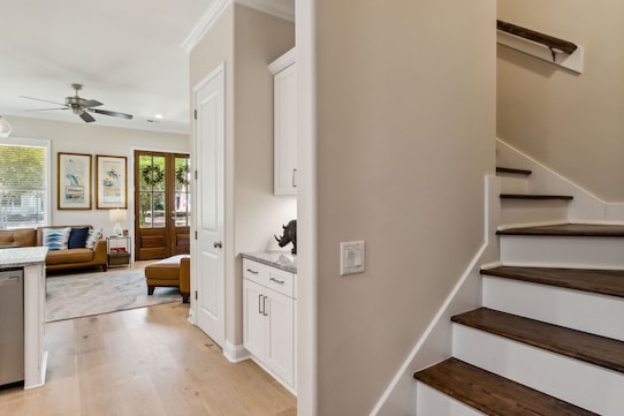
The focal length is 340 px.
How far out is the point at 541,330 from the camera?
4.63 feet

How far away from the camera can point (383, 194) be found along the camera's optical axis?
53.3 inches

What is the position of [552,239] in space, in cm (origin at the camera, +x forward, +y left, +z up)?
(178, -123, -16)

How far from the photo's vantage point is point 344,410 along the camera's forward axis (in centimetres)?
126

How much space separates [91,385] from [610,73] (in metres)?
4.10

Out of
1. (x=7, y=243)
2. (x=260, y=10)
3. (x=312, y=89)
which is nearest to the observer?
(x=312, y=89)

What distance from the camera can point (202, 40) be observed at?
336 centimetres

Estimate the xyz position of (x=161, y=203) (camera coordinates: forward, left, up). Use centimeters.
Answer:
(742, 332, 10)

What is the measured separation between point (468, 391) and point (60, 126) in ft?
25.6

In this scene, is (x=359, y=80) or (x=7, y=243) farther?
(x=7, y=243)

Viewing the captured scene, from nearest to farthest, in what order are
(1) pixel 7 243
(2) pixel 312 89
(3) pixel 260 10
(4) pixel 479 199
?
(2) pixel 312 89
(4) pixel 479 199
(3) pixel 260 10
(1) pixel 7 243

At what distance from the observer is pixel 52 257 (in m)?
5.49

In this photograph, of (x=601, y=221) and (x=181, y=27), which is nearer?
(x=601, y=221)

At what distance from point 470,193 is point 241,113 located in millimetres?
1824

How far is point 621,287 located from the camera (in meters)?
1.36

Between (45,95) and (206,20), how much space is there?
12.8ft

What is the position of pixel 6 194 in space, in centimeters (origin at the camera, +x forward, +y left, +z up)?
(594, 548, 25)

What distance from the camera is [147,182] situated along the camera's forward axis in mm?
7274

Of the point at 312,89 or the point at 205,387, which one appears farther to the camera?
the point at 205,387

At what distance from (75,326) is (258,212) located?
2.39 metres

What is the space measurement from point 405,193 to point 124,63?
4.22 m

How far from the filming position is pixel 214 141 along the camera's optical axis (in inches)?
121

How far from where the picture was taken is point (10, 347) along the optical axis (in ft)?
7.32
